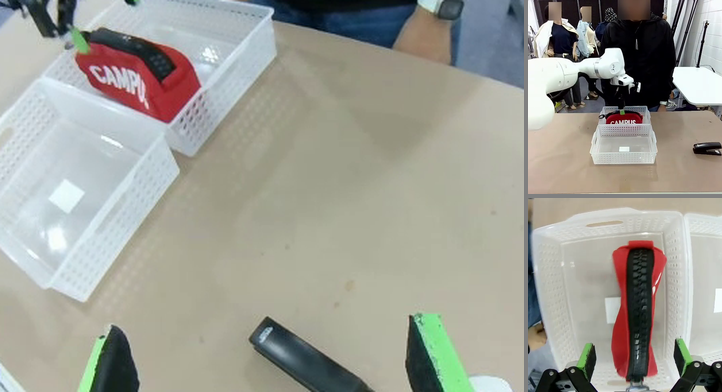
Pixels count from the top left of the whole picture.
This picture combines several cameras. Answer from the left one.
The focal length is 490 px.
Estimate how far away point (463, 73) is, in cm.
56.9
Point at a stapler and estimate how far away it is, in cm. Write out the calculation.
Location: (311, 368)
Edges: (300, 385), (324, 353)
Size in the image = sqrt((324 - 300)^2 + (385 - 353)^2) = 40 px
Real size: about 3.3 cm
Distance from the camera = focal length * real size / size in the image = 490 * 3.3 / 40 = 40.4 cm
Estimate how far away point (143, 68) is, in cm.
52.3
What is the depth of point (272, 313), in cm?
46.0
